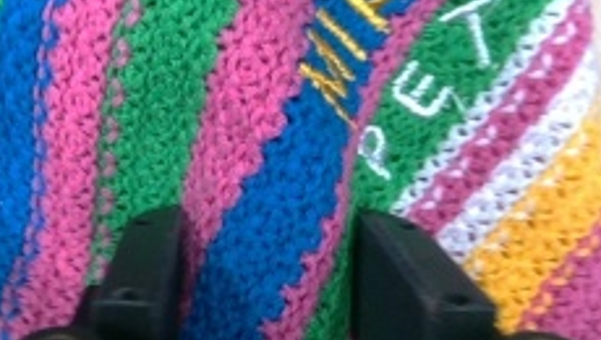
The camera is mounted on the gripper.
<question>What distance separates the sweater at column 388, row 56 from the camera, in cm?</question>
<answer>I'd say 10.0 cm.</answer>
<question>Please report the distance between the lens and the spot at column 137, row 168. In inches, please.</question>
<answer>Maybe 3.6 in.</answer>
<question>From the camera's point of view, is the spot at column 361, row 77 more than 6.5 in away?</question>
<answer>No</answer>
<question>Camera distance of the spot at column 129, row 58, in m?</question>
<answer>Somewhere near 0.092 m.</answer>
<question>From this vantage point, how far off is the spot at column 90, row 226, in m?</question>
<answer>Close to 0.090 m.</answer>
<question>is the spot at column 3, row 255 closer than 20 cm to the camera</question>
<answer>Yes</answer>
